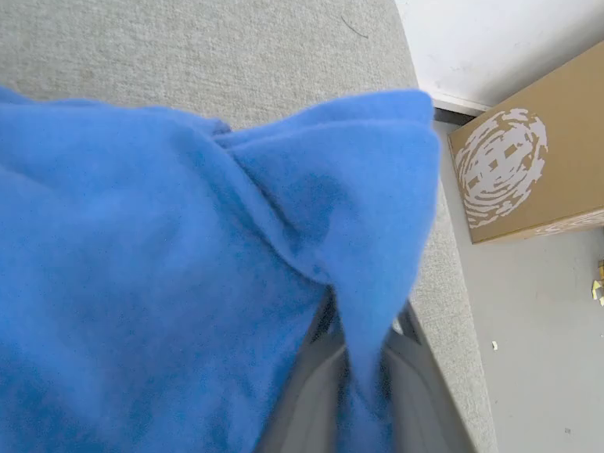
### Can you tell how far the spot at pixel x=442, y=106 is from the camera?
753 mm

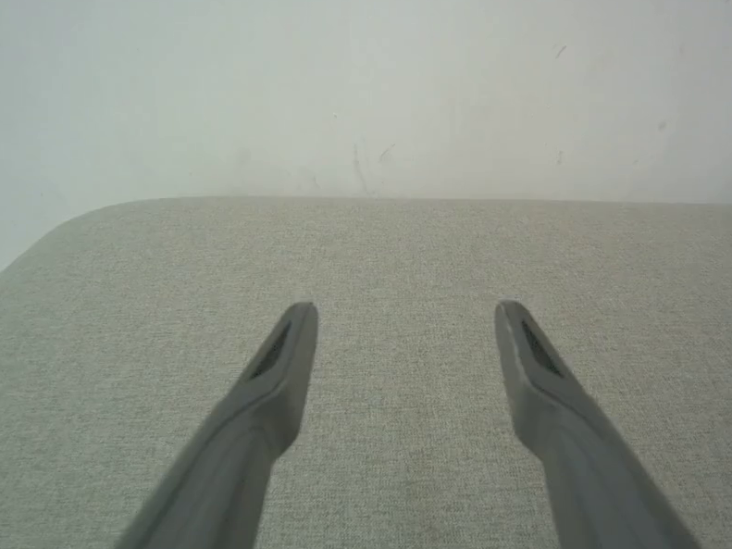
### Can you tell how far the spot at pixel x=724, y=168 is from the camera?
571 mm

